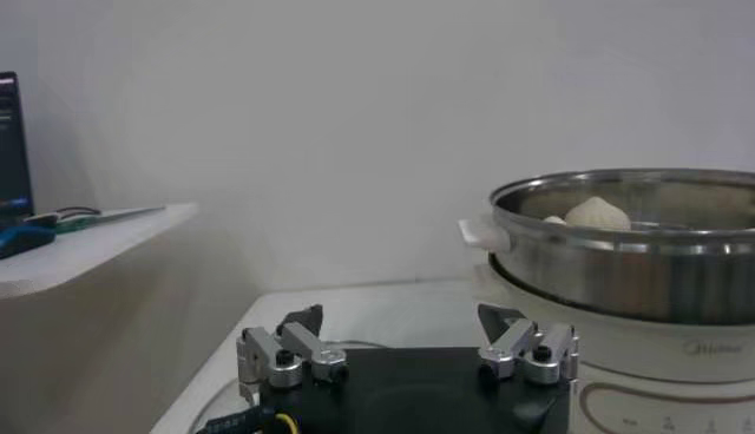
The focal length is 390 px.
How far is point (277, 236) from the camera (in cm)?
76.6
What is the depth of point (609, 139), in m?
0.686
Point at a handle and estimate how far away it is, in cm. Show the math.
Pixel: (484, 235)
Endpoints: (461, 233), (507, 233)
Size in pixels = 507 - 461 = 46 px
Actual size ~ 4.7 cm
Depth = focal length * actual size / size in pixels = 390 * 4.7 / 46 = 39.8 cm
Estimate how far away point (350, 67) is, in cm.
67.7
